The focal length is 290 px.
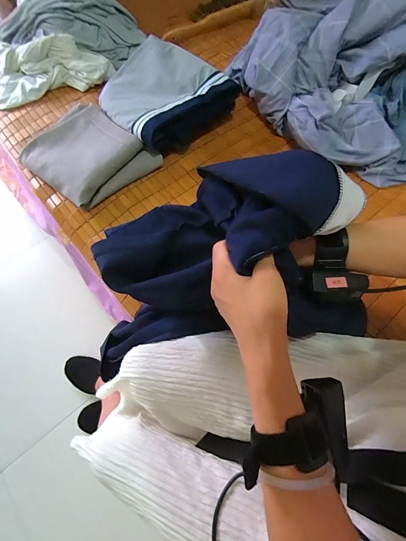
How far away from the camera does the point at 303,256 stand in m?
0.34

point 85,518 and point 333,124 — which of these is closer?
point 333,124

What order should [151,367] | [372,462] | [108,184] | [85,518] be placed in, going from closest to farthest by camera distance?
[372,462]
[151,367]
[108,184]
[85,518]

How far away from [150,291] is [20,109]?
2.221 feet

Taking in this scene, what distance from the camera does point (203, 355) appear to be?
0.40 m

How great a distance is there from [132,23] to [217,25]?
0.25 meters

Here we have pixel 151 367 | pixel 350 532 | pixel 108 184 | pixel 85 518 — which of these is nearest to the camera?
pixel 350 532

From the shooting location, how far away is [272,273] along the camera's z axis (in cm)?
23.8

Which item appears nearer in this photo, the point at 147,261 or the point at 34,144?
the point at 147,261

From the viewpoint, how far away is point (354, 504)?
0.941 feet

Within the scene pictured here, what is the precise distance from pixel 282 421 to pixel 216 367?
0.18 meters

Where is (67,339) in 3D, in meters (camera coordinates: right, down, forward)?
(-0.555, 0.284, 1.168)

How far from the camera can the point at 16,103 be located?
0.70 m

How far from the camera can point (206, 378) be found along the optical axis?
0.39 m

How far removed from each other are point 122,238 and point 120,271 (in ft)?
0.13

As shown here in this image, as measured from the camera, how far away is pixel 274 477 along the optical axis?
20.6cm

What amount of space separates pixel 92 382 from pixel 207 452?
0.55 meters

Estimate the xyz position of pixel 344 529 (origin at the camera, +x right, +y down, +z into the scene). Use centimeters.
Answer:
(10.3, 18.9, 20.8)

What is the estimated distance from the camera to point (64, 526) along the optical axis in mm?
836

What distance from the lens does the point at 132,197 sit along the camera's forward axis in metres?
0.59

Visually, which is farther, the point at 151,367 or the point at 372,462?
the point at 151,367

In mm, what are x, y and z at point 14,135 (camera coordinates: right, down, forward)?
(-449, -322, 679)

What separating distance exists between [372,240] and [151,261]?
0.858 ft
